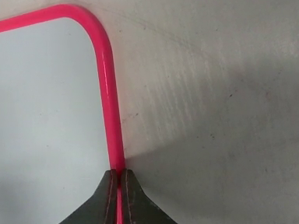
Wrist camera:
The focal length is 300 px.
How far away does the board located at [5, 108] sit from the point where this was shot? I need it in centimetres. Return JSON.
Answer: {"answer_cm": 19.1}
How far away does the spot at [85, 49] sit from the point where this was shot? I need it in centimetres. Return JSON.
Answer: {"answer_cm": 14.2}
How far away does the spot at [245, 82] sit from the point where this was shot? I need it in centimetres. Return JSON.
Answer: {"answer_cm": 10.8}
How far away does the spot at [3, 210] sit from the point where this was shot? I need it in centimetres. Return JSON.
Answer: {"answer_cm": 22.4}
How far away does the spot at [107, 25] sit from the point where this was shot? I need it in centimetres. Return JSON.
Answer: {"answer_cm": 13.4}
How far away does the spot at [218, 128] sit from the point where this was shot? I need it in centimetres. Return JSON.
Answer: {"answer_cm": 11.6}
Would the spot at [42, 85] be more than 30 cm from the camera in this shot? Return JSON.
Answer: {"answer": false}
